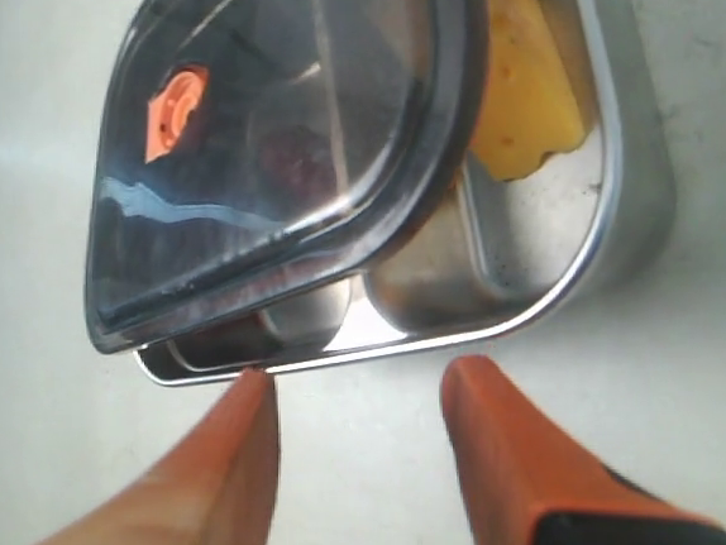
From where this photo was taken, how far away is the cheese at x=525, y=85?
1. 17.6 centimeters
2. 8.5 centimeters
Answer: 1
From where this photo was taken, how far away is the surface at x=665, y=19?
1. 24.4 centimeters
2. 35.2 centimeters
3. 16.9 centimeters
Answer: 3
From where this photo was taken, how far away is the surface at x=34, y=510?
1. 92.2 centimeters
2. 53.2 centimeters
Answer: 2
